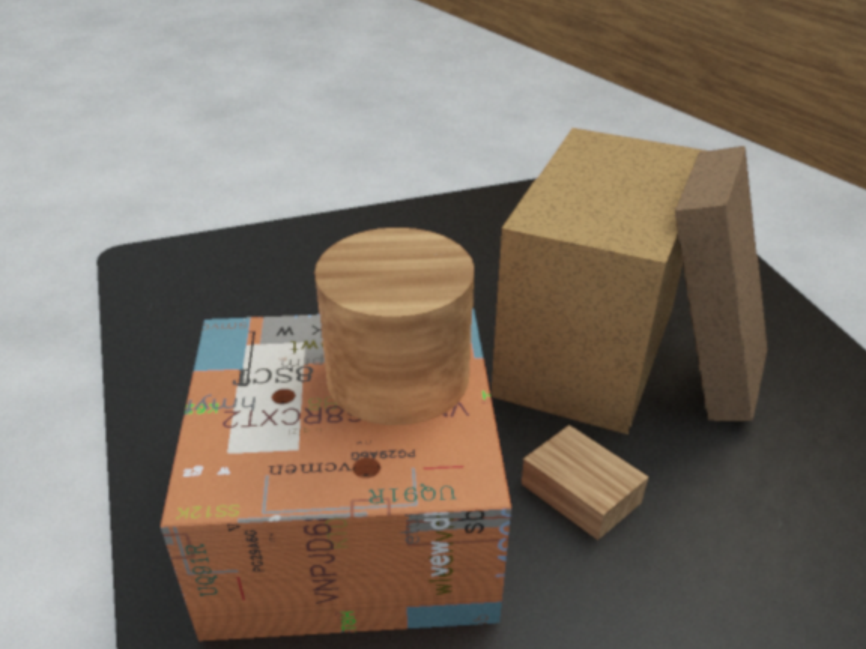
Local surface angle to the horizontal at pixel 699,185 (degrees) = 19
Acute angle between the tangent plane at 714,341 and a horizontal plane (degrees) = 90
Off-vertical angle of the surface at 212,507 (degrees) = 90
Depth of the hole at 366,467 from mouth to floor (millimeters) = 7
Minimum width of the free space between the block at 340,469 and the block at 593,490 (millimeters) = 17
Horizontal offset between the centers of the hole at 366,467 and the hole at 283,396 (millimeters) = 44
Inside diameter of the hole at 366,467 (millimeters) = 9
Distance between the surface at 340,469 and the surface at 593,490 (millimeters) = 103
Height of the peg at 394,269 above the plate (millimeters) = 43
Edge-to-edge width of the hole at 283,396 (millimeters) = 8
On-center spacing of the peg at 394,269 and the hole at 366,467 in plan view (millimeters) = 44
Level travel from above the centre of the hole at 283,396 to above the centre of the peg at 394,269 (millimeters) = 39
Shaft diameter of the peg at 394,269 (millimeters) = 49
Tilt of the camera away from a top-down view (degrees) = 53
